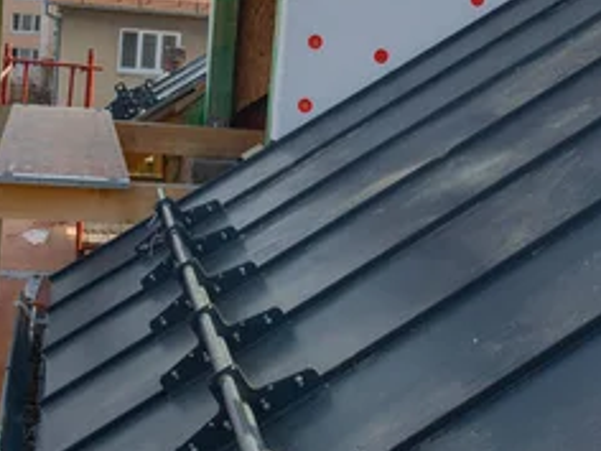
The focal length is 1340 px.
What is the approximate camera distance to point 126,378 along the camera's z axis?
4310 millimetres

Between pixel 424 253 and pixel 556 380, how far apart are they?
1.10 meters

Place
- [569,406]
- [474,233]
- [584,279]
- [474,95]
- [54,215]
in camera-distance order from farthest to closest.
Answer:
[54,215] > [474,95] > [474,233] > [584,279] > [569,406]

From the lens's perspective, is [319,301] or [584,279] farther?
[319,301]

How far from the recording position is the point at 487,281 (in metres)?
3.49

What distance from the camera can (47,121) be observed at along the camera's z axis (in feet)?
27.5

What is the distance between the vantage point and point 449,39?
6560 mm

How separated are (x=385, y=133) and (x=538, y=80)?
0.75 m

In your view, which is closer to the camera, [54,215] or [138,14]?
[54,215]

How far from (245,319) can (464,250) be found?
69 centimetres

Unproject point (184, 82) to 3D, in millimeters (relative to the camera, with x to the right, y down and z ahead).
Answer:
(-1074, -1324, 12385)

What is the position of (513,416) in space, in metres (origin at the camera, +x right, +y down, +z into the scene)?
(0.45, 0.40, 2.81)

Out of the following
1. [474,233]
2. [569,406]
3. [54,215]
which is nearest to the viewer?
[569,406]

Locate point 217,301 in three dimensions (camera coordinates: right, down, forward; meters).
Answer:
(-0.27, 0.25, 4.41)

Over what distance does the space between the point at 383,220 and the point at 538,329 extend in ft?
4.31

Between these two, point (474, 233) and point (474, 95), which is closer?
point (474, 233)

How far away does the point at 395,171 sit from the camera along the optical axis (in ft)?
15.8

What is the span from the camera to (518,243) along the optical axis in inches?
142

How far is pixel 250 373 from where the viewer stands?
3.65 m

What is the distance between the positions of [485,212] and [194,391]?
993mm

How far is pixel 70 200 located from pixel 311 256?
89.4 inches

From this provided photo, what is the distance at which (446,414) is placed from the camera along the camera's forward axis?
295 cm

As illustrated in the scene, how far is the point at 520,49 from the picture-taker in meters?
5.56
